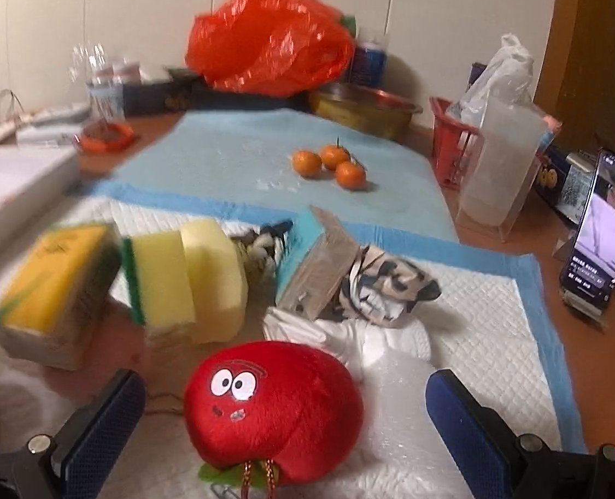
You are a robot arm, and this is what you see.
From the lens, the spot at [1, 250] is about 21.1 cm away.
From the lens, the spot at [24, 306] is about 10.2 cm away.
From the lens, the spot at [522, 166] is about 30.1 cm away.
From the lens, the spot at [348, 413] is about 10.8 cm away.
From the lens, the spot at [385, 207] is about 35.3 cm away.
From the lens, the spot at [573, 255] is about 26.4 cm away.
